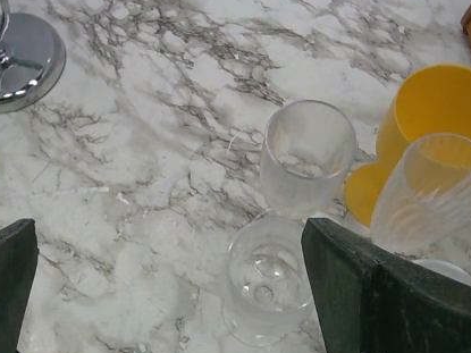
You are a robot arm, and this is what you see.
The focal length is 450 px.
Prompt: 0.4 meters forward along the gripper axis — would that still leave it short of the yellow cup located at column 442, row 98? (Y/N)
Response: N.

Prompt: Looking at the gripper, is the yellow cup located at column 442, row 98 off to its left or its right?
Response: Right.

